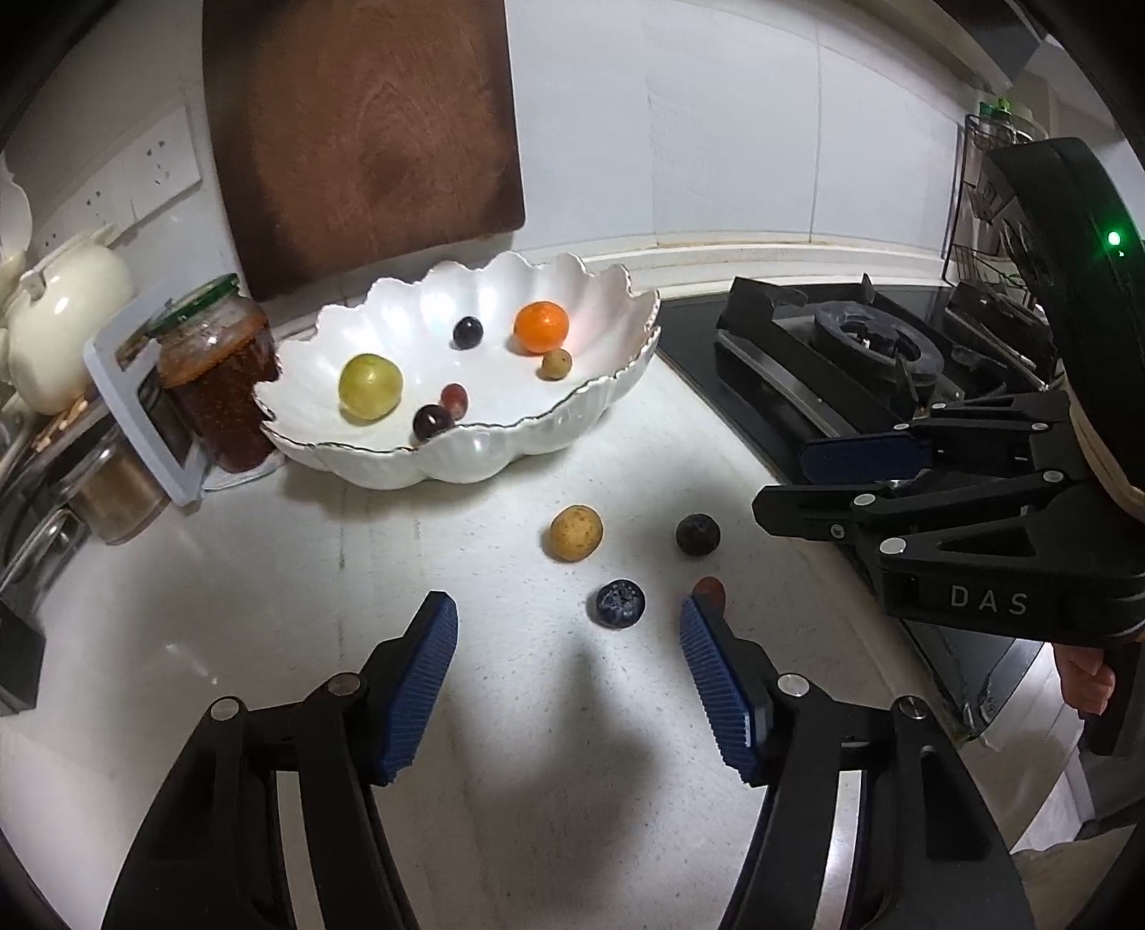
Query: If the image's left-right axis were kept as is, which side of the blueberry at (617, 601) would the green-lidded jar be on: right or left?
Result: left
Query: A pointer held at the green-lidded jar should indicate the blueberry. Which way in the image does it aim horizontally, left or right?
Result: right
